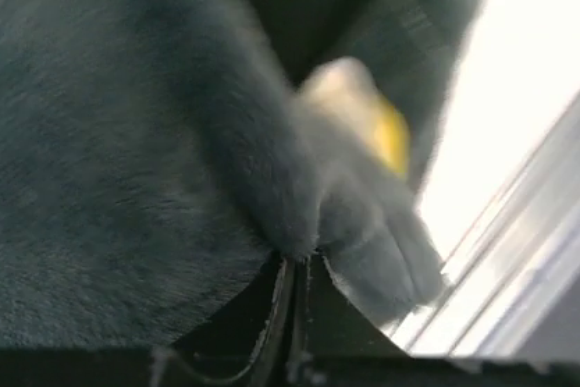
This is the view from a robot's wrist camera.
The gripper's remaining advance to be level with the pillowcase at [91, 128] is 2.8 centimetres.
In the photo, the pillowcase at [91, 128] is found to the left of the gripper.
